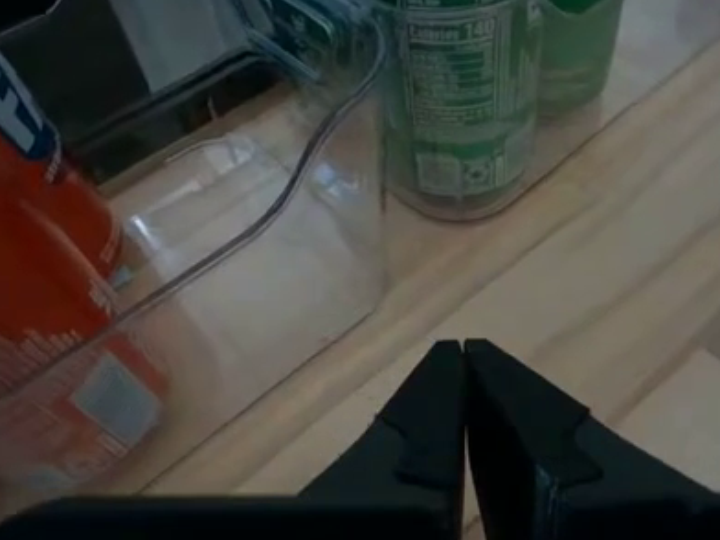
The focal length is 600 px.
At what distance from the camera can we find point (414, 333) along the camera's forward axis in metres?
0.228

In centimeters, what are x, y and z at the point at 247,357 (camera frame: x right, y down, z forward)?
(-4.3, 3.4, 23.3)

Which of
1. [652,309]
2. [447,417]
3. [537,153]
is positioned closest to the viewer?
[447,417]

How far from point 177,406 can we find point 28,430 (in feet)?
0.185

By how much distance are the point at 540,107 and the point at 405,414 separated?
231 mm

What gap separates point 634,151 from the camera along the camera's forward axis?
0.869 feet

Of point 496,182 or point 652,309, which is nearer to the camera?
point 652,309

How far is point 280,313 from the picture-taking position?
0.244 meters

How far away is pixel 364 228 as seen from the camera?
0.263m

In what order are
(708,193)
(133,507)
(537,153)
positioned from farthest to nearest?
(537,153) → (708,193) → (133,507)

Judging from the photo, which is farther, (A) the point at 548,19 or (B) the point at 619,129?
(B) the point at 619,129

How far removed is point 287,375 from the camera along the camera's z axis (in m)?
0.226

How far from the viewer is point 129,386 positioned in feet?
0.640

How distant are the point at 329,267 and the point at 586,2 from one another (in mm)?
150

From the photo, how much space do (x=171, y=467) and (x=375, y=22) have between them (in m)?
0.163

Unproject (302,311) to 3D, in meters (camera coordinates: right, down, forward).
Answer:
(-0.023, 0.017, 0.242)

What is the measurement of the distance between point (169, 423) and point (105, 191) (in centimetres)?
13.7

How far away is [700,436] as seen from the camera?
0.186 m

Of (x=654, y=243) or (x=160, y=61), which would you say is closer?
(x=654, y=243)

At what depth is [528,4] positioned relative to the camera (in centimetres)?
19.0

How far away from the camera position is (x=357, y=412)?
213 mm

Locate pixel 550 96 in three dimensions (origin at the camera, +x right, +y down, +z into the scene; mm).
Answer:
(87, -79, 265)

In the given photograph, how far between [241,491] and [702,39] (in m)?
0.316
